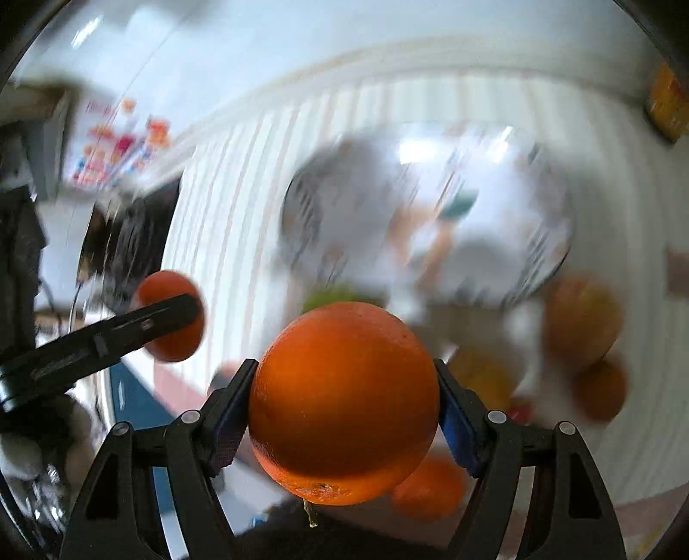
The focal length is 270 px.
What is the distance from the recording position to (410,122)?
0.249 meters

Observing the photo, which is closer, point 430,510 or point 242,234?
point 430,510

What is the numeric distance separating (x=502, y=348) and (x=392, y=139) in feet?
0.744

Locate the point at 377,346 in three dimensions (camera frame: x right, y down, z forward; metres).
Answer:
(0.011, 0.017, 0.084)

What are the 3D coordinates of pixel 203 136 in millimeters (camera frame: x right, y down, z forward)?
(-290, -326, 431)

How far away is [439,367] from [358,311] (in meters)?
0.042

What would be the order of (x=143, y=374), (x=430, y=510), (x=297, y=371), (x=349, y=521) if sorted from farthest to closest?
(x=143, y=374), (x=349, y=521), (x=430, y=510), (x=297, y=371)

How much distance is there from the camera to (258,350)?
31.2 cm

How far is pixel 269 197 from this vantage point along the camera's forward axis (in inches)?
13.09

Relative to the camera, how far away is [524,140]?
189 mm

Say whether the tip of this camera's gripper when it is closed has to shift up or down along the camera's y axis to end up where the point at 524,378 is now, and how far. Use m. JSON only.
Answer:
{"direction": "down", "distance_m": 0.035}

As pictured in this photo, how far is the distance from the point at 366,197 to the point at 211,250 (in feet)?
0.865

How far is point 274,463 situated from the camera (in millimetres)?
77

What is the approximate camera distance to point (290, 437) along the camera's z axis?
0.244ft

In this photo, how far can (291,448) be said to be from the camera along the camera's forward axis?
7.4cm

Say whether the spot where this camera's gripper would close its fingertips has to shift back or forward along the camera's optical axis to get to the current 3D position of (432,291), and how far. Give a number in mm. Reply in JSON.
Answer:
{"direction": "forward", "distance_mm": 90}

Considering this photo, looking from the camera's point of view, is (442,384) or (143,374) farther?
(143,374)

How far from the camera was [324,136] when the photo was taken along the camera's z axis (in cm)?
30.3

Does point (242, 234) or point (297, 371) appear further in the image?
point (242, 234)

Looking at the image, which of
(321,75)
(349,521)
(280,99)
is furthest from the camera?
(280,99)

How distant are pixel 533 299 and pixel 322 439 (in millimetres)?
203

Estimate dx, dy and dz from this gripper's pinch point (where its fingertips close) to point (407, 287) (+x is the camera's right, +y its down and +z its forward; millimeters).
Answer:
(55, -42, 97)

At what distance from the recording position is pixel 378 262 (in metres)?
0.241

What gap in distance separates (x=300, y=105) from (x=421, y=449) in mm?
438

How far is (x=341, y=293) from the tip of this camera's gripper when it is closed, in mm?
111

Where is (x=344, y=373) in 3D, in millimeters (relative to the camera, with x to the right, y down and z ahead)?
(1, 24, 78)

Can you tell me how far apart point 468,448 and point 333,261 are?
21.6cm
